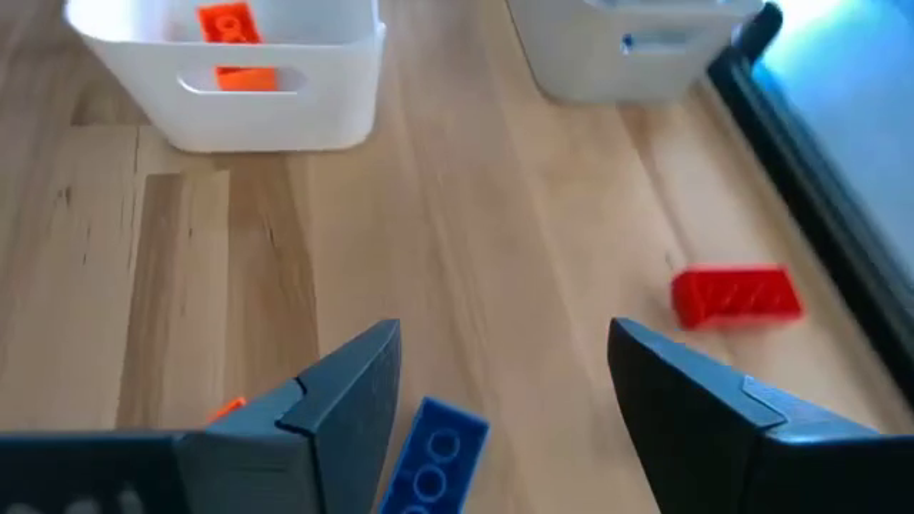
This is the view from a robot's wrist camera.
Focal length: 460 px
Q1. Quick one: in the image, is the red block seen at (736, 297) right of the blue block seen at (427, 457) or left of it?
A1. right

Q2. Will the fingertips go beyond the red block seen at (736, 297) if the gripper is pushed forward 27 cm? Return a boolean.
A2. true

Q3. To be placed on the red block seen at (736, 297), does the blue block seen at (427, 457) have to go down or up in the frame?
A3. up

